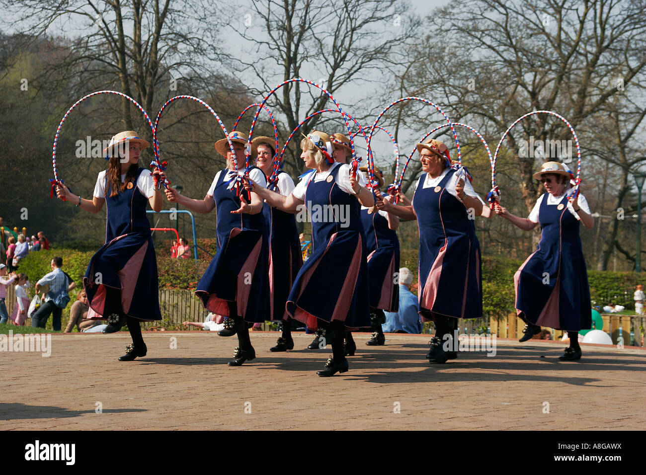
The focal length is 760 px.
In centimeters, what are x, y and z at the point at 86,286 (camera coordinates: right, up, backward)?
(-228, -47, -735)

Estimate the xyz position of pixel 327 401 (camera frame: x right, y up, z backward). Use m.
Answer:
(0.03, -1.20, -5.57)

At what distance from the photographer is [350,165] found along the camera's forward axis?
683 centimetres

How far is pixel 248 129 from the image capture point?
2522cm

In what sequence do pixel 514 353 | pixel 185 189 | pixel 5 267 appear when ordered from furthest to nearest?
pixel 185 189
pixel 5 267
pixel 514 353

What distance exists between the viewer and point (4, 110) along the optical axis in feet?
115

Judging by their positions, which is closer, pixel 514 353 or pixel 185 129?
pixel 514 353

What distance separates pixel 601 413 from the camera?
17.3 ft

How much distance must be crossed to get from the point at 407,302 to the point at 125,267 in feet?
18.1

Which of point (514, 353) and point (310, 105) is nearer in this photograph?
point (514, 353)

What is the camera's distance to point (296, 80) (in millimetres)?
7617

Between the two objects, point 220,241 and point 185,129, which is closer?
point 220,241

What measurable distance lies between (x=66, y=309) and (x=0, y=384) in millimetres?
12825

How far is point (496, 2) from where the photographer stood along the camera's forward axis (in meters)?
24.9

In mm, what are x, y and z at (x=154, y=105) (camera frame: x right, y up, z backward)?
(-6329, 4983, -28719)

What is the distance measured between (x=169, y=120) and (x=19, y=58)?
5646 millimetres

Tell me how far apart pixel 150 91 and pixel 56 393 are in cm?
2078

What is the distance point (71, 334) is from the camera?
422 inches

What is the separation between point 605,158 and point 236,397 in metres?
21.6

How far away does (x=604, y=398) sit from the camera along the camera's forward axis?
235 inches

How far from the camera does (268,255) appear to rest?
7.75 meters

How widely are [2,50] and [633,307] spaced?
23807 millimetres

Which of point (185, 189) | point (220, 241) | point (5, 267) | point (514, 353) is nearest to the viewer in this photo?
point (220, 241)
